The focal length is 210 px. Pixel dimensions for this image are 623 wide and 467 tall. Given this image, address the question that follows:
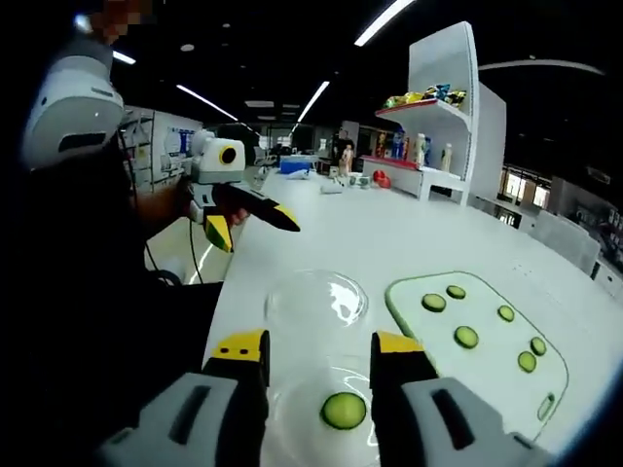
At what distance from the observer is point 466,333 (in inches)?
6.57

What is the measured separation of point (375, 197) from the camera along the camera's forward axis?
824 mm

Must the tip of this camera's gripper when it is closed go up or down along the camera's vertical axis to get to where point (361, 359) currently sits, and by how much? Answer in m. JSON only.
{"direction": "down", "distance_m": 0.058}

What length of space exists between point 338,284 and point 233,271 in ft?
0.483

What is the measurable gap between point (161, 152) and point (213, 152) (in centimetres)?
659.2

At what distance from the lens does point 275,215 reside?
0.914ft

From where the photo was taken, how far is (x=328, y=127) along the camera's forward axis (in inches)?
238.29

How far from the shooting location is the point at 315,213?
1.807 feet

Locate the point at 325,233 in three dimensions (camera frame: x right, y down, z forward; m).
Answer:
(0.006, -0.003, 0.427)

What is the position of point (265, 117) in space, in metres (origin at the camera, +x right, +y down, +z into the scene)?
(-1.867, -3.815, 5.717)

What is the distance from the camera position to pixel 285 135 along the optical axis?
6022 millimetres

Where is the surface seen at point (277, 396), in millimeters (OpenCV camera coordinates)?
(-34, 124, 118)

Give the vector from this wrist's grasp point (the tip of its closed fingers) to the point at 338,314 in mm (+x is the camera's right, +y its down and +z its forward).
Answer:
(6, 33, 87)

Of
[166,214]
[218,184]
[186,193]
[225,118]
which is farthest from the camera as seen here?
[225,118]

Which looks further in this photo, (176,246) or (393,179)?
(176,246)

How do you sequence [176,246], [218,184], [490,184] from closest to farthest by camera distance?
[218,184] < [176,246] < [490,184]

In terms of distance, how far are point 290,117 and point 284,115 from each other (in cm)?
20.5

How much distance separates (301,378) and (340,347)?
5.0cm

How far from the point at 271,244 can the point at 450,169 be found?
116.7cm

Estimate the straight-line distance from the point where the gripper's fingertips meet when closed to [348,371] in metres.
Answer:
0.065

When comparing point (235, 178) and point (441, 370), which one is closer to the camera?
point (441, 370)

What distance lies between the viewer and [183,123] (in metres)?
4.924

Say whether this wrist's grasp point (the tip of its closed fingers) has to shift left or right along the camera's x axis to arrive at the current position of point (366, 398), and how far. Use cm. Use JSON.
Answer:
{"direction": "right", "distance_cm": 2.3}

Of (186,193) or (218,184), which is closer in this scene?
(186,193)

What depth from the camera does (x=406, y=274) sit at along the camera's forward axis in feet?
0.978

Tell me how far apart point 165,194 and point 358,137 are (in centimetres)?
658.8

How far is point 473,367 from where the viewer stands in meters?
0.128
